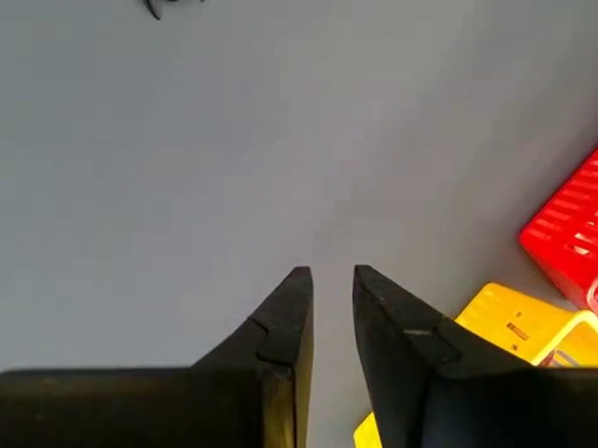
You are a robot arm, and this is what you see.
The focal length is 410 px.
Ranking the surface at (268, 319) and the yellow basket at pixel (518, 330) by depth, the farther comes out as the yellow basket at pixel (518, 330).
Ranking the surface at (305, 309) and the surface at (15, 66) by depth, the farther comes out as the surface at (15, 66).
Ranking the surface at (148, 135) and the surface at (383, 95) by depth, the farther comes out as the surface at (383, 95).
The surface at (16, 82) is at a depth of 13.6cm.
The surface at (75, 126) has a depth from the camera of 14.6cm.
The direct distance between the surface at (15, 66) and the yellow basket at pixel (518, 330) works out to 23.9cm.
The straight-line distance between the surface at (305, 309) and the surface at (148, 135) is 10.9cm.
